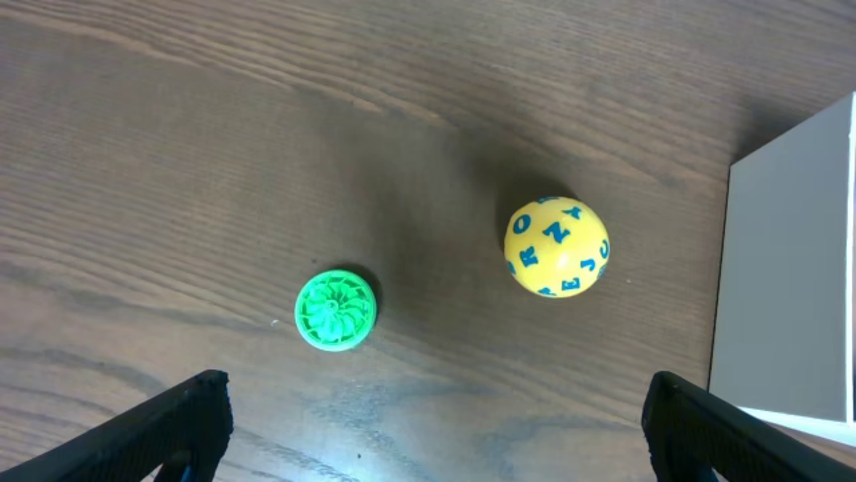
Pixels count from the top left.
Tell me the distance from the viewpoint to the green toy.
A. 27.6 cm
B. 15.8 cm
C. 9.0 cm
A. 27.6 cm
I'm about to grab the green toy. How wide is it?
A. 0.5 cm
B. 1.1 cm
C. 5.2 cm
D. 2.4 cm
C. 5.2 cm
